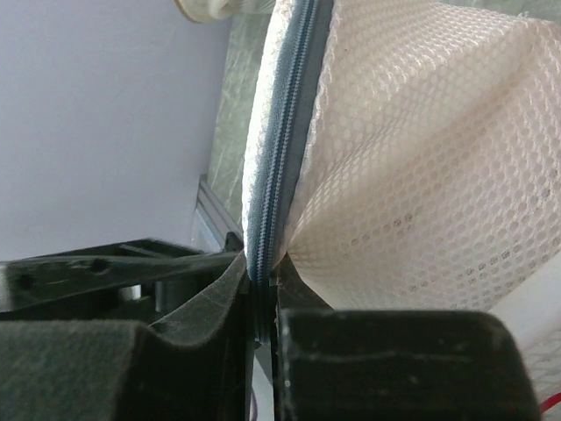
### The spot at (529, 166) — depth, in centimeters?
About 11.2 centimeters.

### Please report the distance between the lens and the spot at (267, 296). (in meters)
About 0.092 meters.

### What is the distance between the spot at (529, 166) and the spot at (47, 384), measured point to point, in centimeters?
About 12.7 centimeters.

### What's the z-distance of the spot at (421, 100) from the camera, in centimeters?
About 10.8 centimeters.

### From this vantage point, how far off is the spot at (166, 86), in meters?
About 0.648 meters.

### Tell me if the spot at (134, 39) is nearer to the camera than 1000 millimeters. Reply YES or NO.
YES.

